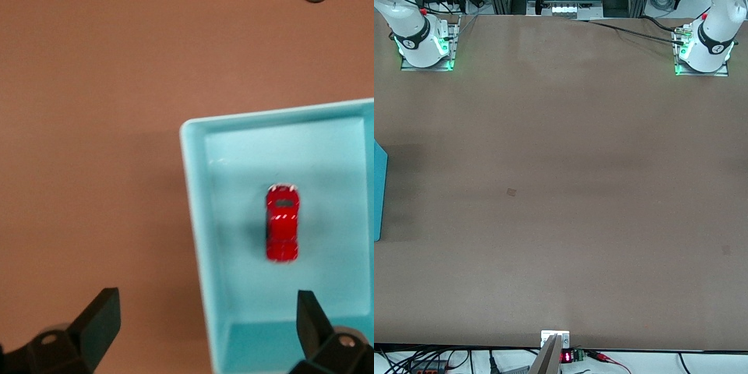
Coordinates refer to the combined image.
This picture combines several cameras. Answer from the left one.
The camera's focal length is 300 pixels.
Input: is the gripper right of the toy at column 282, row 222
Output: No
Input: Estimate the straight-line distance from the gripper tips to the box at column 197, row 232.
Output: Around 7 in
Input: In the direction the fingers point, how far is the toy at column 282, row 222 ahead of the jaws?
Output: Around 9 in
